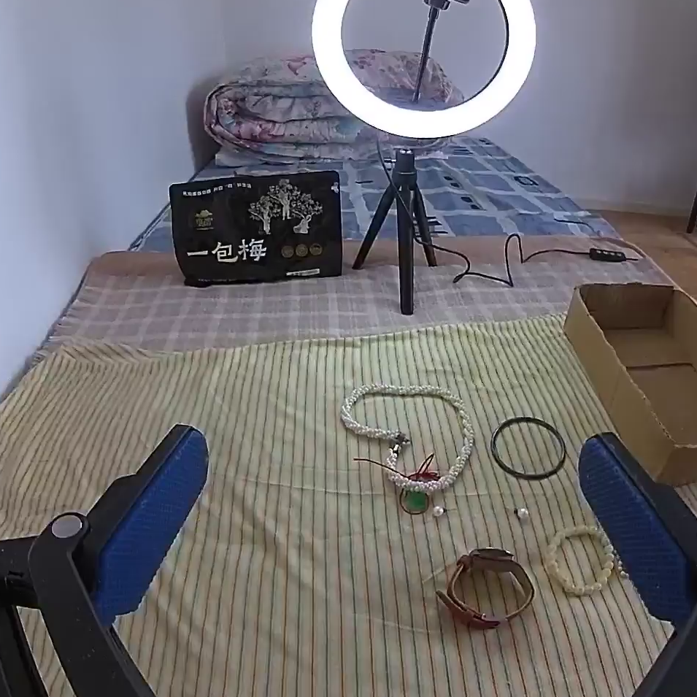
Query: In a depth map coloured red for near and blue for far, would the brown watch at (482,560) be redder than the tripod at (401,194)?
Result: Yes
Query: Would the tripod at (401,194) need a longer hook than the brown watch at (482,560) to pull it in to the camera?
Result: Yes
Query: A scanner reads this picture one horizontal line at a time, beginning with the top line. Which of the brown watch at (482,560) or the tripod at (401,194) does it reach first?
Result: The tripod
